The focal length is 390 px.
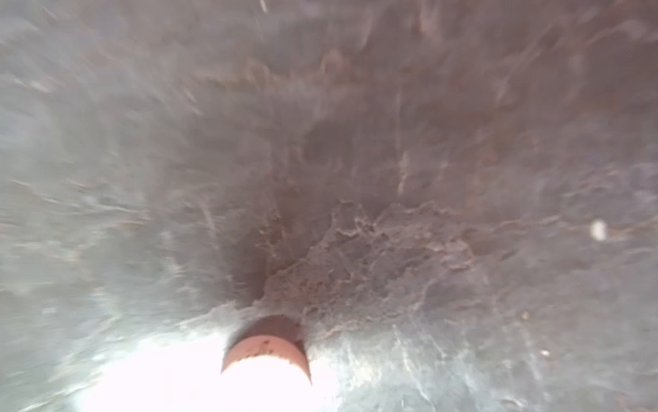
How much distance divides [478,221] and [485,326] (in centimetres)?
3.3

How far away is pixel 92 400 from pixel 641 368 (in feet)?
0.613

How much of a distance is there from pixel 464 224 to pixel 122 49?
0.118 meters

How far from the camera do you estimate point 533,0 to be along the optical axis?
5.02 inches

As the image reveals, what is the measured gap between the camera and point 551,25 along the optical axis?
0.129 meters

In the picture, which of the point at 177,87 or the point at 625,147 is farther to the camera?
the point at 625,147

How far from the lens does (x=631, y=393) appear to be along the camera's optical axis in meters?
0.149

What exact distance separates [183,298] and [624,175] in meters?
0.143

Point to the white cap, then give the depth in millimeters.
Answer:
(266,393), 119 millimeters

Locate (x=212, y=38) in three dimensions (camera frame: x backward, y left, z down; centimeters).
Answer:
(-11.5, 3.6, -4.7)

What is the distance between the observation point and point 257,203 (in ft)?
0.403

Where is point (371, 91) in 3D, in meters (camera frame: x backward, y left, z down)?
(-0.124, -0.011, -0.032)

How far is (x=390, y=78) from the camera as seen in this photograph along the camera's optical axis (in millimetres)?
124

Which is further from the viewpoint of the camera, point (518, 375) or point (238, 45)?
point (518, 375)

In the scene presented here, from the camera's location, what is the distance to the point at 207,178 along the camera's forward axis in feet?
0.393

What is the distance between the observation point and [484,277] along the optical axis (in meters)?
0.137

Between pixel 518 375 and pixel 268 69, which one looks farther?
pixel 518 375

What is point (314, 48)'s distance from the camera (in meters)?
0.120
